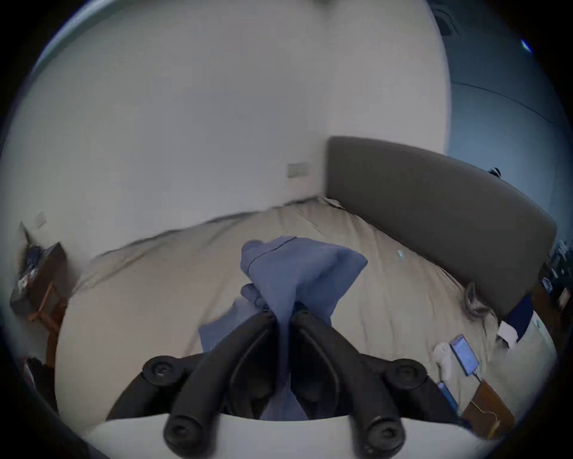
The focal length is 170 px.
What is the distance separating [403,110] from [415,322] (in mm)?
939

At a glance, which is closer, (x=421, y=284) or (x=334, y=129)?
(x=421, y=284)

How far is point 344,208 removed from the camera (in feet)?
3.677

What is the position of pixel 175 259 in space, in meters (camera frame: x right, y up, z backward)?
(-0.563, -0.146, -0.730)

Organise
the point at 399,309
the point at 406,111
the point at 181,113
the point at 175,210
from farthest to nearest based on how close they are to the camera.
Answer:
the point at 175,210, the point at 181,113, the point at 406,111, the point at 399,309

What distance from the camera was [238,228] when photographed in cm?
97.6

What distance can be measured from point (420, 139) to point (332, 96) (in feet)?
2.341

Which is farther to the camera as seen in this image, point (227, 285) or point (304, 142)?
point (304, 142)

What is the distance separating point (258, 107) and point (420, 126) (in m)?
0.902

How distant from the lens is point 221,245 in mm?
830

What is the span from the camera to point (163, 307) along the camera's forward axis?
1.597 ft

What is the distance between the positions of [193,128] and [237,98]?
307mm

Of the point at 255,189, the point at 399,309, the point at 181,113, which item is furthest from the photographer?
the point at 255,189

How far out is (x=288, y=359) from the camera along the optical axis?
8.8 centimetres

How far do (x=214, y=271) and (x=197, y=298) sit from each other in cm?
15.3

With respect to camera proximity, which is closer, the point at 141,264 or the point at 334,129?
the point at 141,264

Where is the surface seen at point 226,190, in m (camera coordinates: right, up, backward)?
(-0.386, 0.254, -1.017)

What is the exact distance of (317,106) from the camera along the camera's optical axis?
3.294 feet

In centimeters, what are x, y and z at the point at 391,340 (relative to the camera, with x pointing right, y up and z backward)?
(31.9, -33.7, -38.4)

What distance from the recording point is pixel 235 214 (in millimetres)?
1126

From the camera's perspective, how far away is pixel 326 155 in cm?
113.1

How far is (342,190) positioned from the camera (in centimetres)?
109.2

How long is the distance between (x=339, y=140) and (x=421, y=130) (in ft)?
1.774
